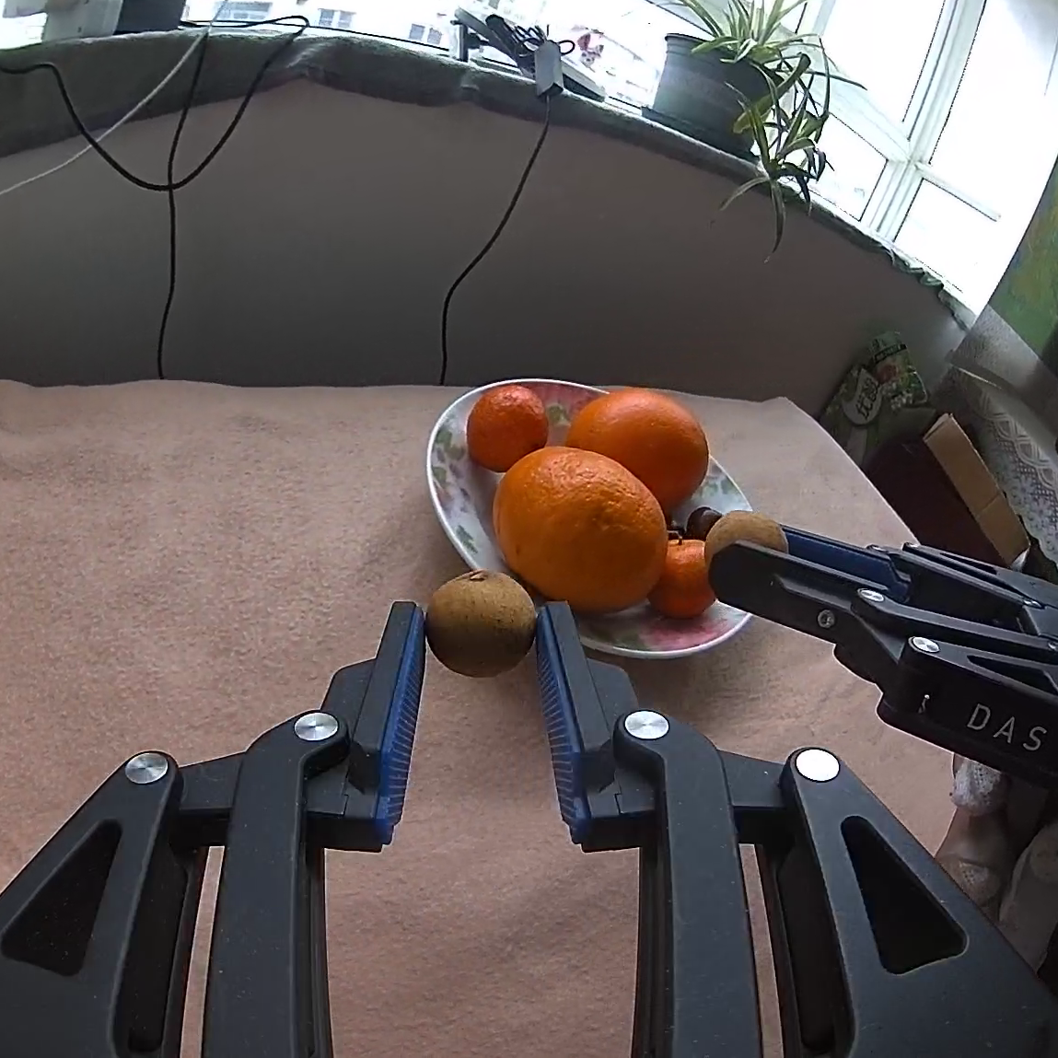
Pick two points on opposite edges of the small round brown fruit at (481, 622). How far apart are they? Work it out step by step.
Actual size ≈ 2.3 cm
Endpoints: (481, 571), (481, 676)
Apparent size = 676 - 571 = 105 px
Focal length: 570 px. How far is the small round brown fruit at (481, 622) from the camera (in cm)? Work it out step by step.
Distance from the camera = focal length × actual size / apparent size = 570 × 2.3 / 105 = 12.5 cm
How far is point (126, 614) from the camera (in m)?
0.181
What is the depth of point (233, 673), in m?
0.182
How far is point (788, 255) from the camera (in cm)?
56.1
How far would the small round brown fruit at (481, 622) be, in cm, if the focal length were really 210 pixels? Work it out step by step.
Distance from the camera = focal length × actual size / apparent size = 210 × 2.3 / 105 = 4.6 cm
